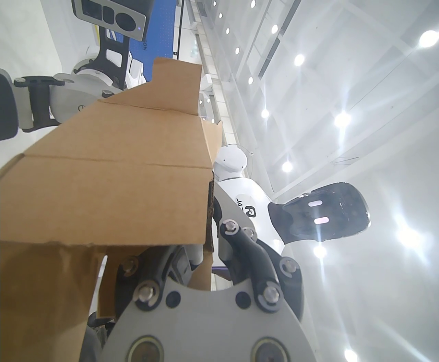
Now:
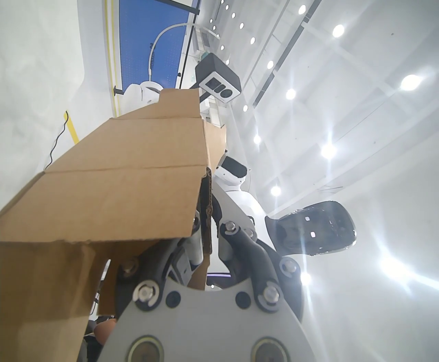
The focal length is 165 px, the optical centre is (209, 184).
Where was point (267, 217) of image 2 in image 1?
[271, 204]
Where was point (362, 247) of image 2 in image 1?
[378, 220]
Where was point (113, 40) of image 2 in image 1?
hidden
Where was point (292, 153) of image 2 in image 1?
[303, 125]
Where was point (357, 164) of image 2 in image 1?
[374, 132]
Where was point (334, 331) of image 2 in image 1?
[349, 302]
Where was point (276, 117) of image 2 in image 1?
[284, 87]
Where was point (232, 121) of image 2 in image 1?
[237, 96]
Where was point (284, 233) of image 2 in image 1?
[290, 220]
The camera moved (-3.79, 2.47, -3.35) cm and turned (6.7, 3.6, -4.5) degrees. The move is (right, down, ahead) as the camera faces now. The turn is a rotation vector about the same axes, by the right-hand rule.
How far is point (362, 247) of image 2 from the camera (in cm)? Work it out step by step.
In image 1: (378, 220)
Lens distortion: too large to triangulate
Depth ≈ 280.4 cm
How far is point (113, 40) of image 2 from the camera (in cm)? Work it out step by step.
In image 1: hidden, so can't triangulate
Depth ≈ 230.1 cm
